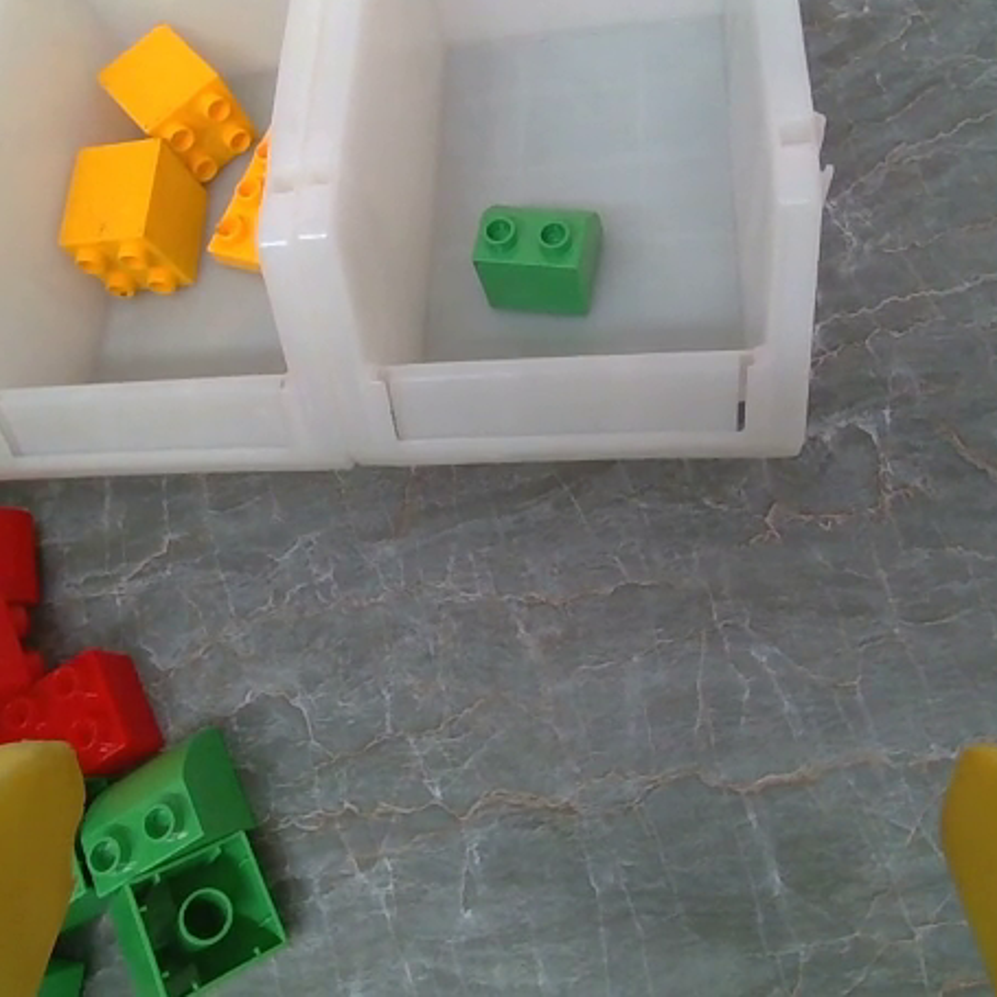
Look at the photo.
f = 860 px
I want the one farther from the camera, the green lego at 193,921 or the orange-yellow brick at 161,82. I think the orange-yellow brick.
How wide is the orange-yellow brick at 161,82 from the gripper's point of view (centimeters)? Probably around 3.1 centimeters.
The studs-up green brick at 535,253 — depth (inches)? The studs-up green brick at 535,253 sits about 9.7 inches away.
